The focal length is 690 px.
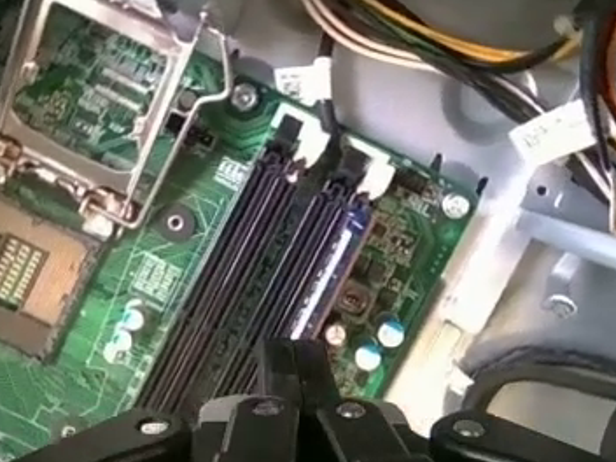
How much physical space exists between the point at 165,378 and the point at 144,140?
2.88 inches

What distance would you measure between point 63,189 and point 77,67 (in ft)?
0.12

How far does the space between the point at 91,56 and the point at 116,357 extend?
93 mm

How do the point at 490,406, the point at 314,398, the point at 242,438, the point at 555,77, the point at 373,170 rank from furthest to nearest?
the point at 490,406
the point at 555,77
the point at 373,170
the point at 314,398
the point at 242,438

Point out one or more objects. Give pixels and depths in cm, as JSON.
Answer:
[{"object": "ram", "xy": [328, 252], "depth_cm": 20.9}, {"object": "open processor socket", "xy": [62, 177], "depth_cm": 19.8}]

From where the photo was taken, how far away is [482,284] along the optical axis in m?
0.23

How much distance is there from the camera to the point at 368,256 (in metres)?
0.22

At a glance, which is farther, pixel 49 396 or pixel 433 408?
pixel 433 408

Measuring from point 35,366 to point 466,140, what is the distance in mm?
154

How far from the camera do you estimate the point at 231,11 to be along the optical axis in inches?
7.28

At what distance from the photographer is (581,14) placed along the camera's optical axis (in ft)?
0.59

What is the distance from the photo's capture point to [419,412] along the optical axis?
9.44 inches

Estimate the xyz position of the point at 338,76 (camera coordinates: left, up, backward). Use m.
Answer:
(-0.009, 0.049, -0.216)

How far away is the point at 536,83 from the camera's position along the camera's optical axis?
0.22 m

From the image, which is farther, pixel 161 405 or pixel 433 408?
pixel 433 408

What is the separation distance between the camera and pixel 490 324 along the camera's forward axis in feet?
0.78

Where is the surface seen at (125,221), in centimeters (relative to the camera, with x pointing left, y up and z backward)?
(5.5, 0.3, -20.4)

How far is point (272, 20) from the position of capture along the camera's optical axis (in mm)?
213
